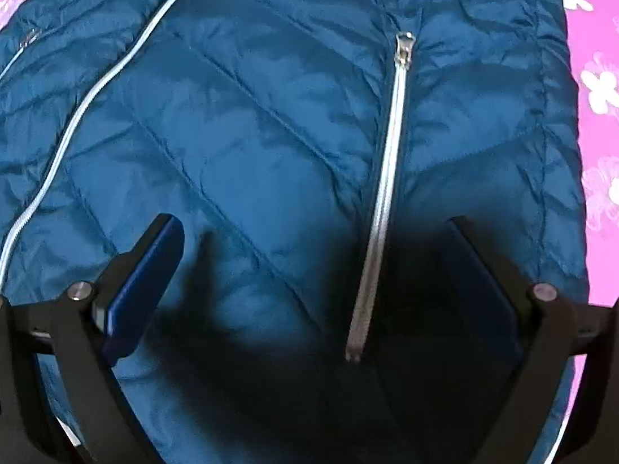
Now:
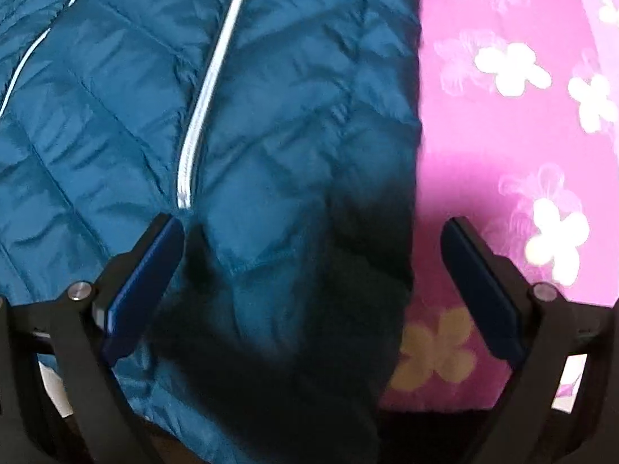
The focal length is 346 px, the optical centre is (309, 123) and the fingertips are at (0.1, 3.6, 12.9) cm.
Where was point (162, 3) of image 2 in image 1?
[301, 83]
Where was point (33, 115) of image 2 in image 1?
[111, 203]
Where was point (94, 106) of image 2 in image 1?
[210, 216]
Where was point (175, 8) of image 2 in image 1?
[321, 93]
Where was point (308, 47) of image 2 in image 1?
[500, 187]
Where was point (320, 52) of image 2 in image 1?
[512, 195]
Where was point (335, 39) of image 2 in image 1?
[524, 180]
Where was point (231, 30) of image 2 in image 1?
[398, 142]
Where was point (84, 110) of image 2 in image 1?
[196, 219]
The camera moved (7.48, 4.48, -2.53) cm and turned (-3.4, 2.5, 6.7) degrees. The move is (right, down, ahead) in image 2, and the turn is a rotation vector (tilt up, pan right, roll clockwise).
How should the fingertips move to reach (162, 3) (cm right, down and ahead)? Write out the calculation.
Same point in image 1: (301, 83)
Lens distortion: too large to triangulate
Estimated depth ≈ 18.7 cm
Right of the camera ≈ -8.9 cm
Down from the camera ≈ -7.2 cm
From the fingertips = (right, down, depth) - fingertips = (-8.9, -7.2, 18.7) - (0.1, 3.6, 12.9) = (-9.0, -10.8, 5.8) cm
Is that point where the fingertips would close? no
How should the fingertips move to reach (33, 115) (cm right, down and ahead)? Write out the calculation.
Same point in image 1: (111, 203)
Lens distortion: too large to triangulate
Estimated depth ≈ 16.4 cm
Right of the camera ≈ -17.1 cm
Down from the camera ≈ -0.5 cm
From the fingertips = (right, down, depth) - fingertips = (-17.1, -0.5, 16.4) - (0.1, 3.6, 12.9) = (-17.2, -4.1, 3.5) cm
Is that point where the fingertips would close? no
